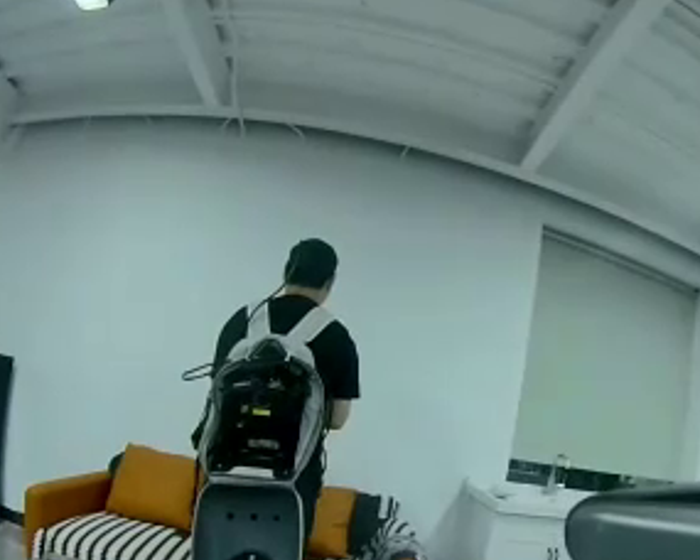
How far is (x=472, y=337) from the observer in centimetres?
196.4

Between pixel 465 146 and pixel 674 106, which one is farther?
pixel 465 146

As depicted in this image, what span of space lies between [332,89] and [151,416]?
2.048 m

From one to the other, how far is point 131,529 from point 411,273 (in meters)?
1.859

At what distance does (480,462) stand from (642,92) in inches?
83.54

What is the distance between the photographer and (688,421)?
5.978 ft

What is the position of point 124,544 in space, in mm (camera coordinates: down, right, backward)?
(928, -972, -1186)

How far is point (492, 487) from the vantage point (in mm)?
1497

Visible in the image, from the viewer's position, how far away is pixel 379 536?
1451mm

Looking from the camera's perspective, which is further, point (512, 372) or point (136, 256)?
point (136, 256)

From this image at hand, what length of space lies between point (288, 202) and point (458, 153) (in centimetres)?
99.6

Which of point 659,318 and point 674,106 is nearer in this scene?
point 674,106

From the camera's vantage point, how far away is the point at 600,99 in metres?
1.688

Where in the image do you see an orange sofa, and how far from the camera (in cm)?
(124, 548), 115.4 cm

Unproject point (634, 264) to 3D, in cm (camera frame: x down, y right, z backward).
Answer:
(-25.7, 198.1, -224.2)

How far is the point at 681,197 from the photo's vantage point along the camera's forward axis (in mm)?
1928

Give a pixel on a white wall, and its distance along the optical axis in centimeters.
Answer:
[124,264], 220.0 centimeters

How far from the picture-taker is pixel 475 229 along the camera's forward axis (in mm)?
2193

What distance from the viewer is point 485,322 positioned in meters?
1.992
